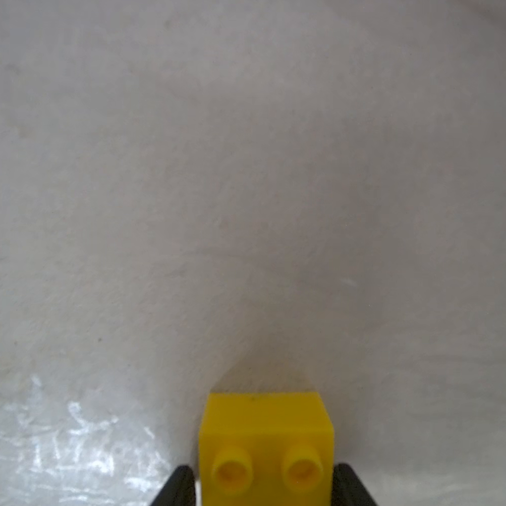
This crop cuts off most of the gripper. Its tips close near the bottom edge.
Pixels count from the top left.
> distance from fingertips to the yellow brick at x=267, y=423 (cm)?
2.4
